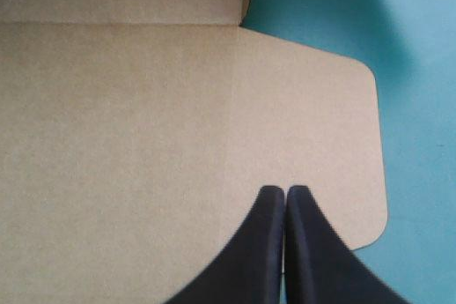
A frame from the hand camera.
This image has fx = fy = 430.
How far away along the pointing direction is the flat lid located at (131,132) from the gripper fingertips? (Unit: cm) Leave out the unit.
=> 15.3
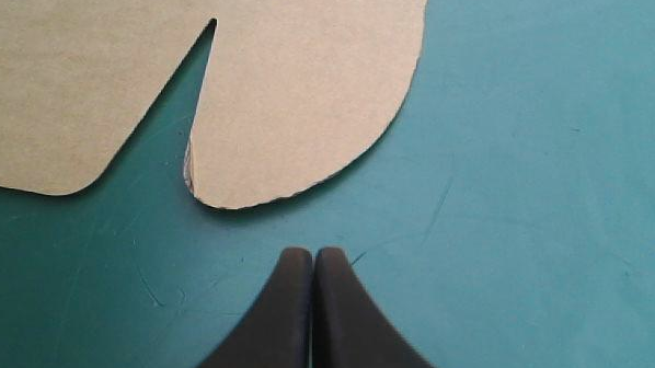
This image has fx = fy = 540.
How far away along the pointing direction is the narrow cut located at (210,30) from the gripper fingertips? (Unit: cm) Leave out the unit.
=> 15.8
